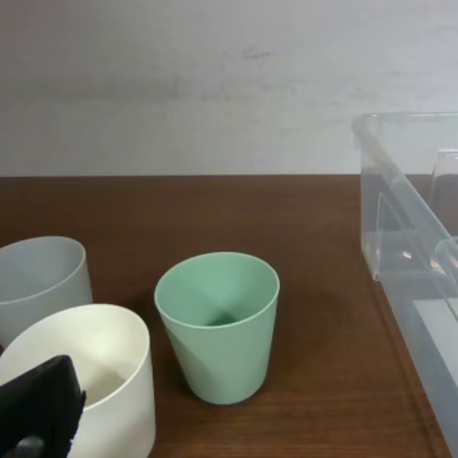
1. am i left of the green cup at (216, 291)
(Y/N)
N
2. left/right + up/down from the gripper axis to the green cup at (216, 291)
4.7 cm to the left; 10.2 cm down
